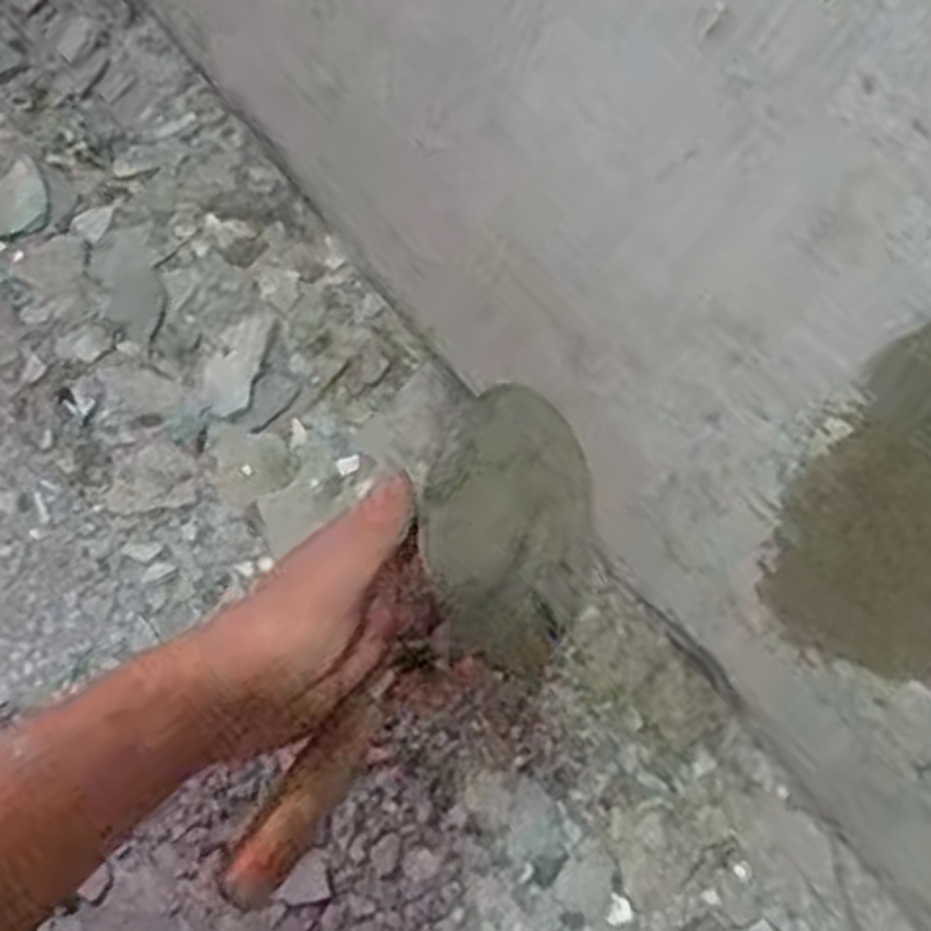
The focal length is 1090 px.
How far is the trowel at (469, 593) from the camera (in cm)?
48.7
